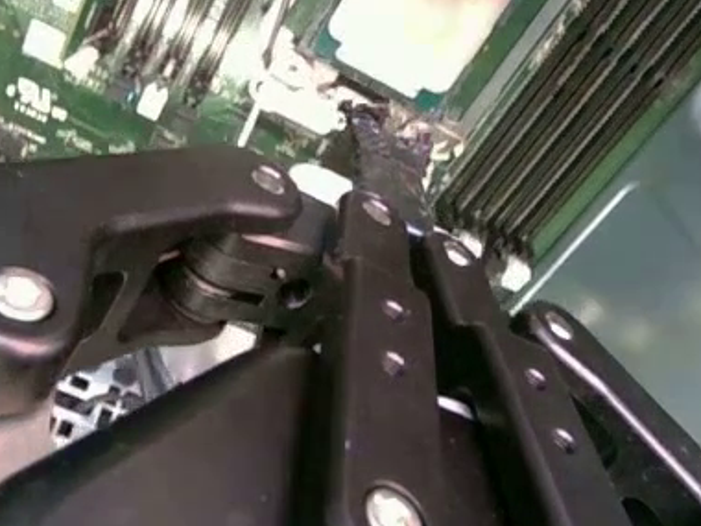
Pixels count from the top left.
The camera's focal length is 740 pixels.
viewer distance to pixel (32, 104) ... 23.4 centimetres
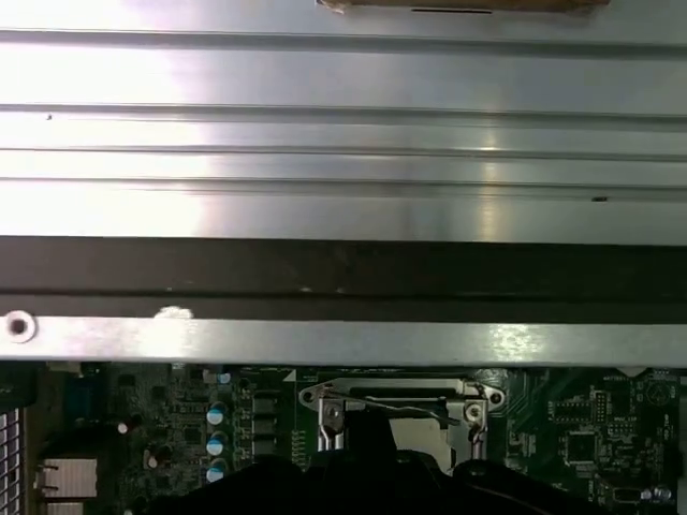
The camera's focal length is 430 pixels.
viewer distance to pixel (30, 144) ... 23.6 centimetres
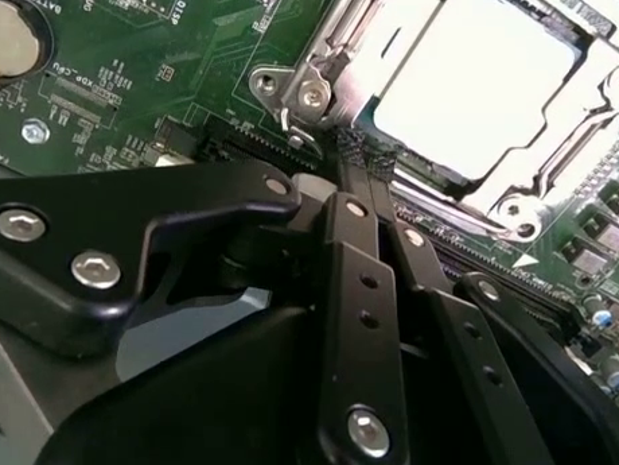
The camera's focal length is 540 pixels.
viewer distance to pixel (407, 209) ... 16.7 centimetres
